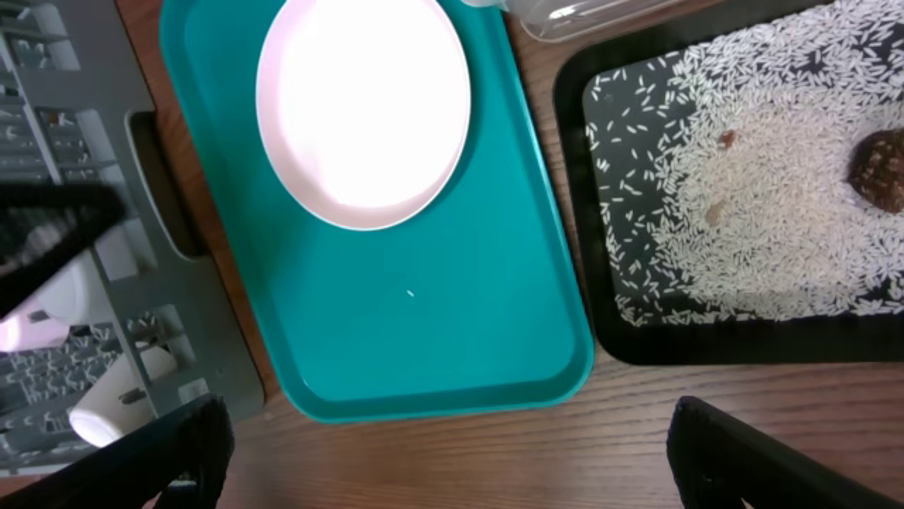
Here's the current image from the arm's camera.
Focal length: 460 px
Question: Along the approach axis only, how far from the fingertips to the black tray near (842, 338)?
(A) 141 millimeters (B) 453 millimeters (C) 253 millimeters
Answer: A

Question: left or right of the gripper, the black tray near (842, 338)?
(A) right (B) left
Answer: A

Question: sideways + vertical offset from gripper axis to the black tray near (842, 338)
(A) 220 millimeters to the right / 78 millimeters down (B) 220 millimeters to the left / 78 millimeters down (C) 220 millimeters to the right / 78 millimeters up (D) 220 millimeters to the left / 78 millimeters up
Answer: A

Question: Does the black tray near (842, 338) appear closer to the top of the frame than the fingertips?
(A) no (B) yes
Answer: B

